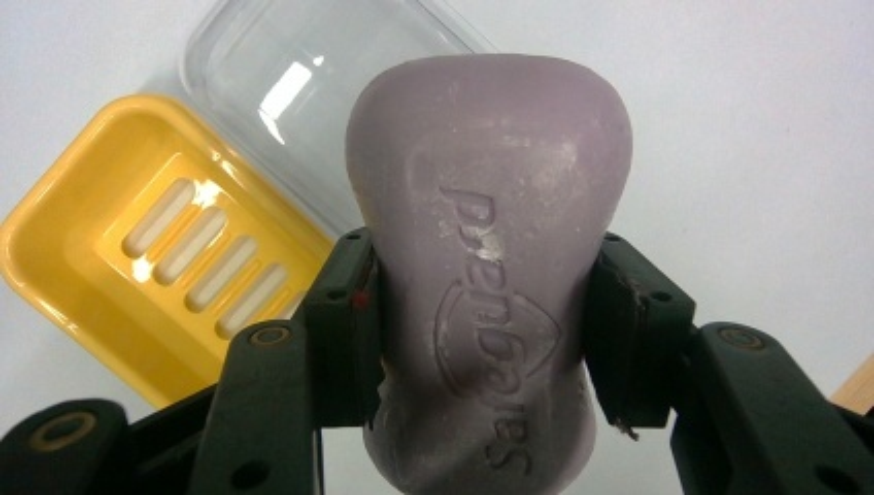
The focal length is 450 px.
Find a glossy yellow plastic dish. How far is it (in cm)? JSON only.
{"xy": [161, 252], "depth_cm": 19.0}
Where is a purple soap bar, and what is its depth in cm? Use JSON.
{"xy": [489, 135], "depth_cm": 7.3}
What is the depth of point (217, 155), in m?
0.162
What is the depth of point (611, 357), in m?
0.081
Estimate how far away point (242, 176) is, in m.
0.163
